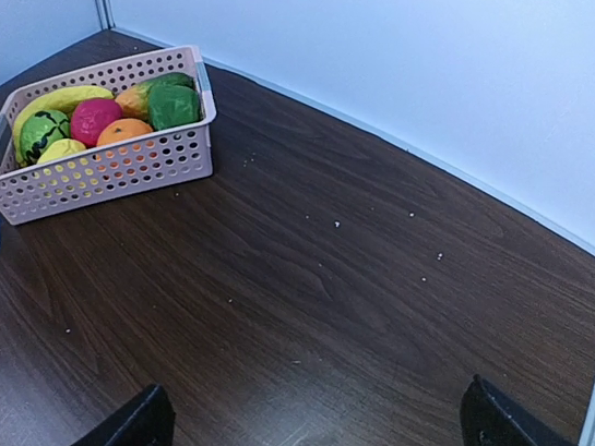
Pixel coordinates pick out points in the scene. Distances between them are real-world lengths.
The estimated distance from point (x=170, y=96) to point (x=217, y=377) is 31 centimeters.
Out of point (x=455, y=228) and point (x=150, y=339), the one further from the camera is point (x=455, y=228).
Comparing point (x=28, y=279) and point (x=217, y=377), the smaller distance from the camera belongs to point (x=217, y=377).
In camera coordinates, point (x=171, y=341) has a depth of 30 centimeters.
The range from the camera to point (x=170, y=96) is 41 centimeters.
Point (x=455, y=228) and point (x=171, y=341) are 31 centimeters apart.
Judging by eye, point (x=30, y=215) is 36 centimeters from the camera.
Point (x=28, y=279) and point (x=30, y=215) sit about 8 centimeters from each other.
